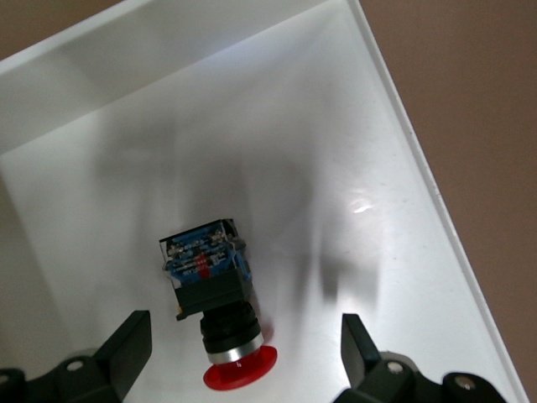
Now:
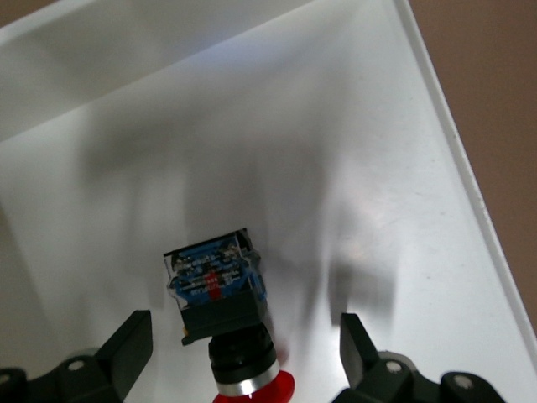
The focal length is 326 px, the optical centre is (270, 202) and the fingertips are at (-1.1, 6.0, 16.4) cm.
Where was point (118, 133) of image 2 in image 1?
[127, 134]
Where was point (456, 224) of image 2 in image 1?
[416, 210]
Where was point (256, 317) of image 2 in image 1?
[240, 293]
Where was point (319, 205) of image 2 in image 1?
[299, 198]
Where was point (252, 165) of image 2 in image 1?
[241, 163]
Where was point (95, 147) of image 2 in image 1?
[106, 147]
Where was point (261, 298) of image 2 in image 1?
[246, 278]
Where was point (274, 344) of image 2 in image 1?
[259, 321]
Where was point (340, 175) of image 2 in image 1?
[316, 170]
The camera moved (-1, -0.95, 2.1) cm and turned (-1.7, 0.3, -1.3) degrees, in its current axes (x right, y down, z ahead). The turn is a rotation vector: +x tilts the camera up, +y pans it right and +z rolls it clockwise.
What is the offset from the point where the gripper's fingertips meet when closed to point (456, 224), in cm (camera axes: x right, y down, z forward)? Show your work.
Same point in image 1: (416, 210)
Lens distortion: small
Corrected for the turn = (416, 210) rotated by (1.7, -0.3, 1.3) degrees = (414, 204)
Shift in x = 414 - 456 = -42 px
Pixels from centre = 414 - 270 = 144 px
Depth = (focal length × move right - pixels from centre × move ahead) / shift = (326 × (-1) - 144 × 2.1) / (-42) = (-326 - 302.4) / (-42) = -628.4 / (-42) = 15.0 cm
Right of the camera = (x - centre x) × depth / focal length = (456 - 270) × 15.0 / 326 = 8.6 cm
Down from the camera = (y - centre y) × depth / focal length = (224 - 202) × 15.0 / 326 = 1.0 cm
Offset = (right, down, depth) - fingertips = (8.6, 1.0, 15.0) - (-1.1, 6.0, 16.4) = (9.7, -5.0, -1.4) cm
Would closing now pinch that exact spot? no
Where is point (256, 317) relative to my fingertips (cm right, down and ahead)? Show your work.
Same point in image 1: (240, 293)
Lens distortion: small
Corrected for the turn = (240, 293) rotated by (1.7, -0.3, 1.3) degrees = (237, 282)
Shift in y = 282 - 317 = -35 px
Pixels from centre = 282 - 202 = 80 px
Depth = (focal length × move down - pixels from centre × move ahead) / shift = (326 × (-0.95) - 80 × 2.1) / (-35) = (-309.7 - 168) / (-35) = -477.7 / (-35) = 13.6 cm
Right of the camera = (x - centre x) × depth / focal length = (256 - 270) × 13.6 / 326 = -0.6 cm
Down from the camera = (y - centre y) × depth / focal length = (317 - 202) × 13.6 / 326 = 4.8 cm
Offset = (right, down, depth) - fingertips = (-0.6, 4.8, 13.6) - (-1.1, 6.0, 16.4) = (0.5, -1.2, -2.8) cm
Would closing now pinch that exact spot? maybe
